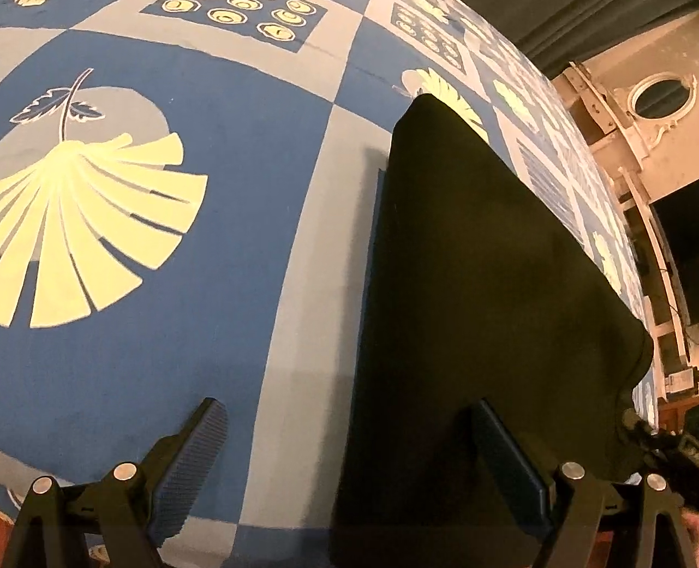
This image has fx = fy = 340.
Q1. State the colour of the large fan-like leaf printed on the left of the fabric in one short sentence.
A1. The leaf is pale yellow.

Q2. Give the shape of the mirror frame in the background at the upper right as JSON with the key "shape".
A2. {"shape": "oval"}

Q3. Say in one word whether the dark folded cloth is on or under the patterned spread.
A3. On

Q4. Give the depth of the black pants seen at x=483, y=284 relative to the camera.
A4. 14 cm

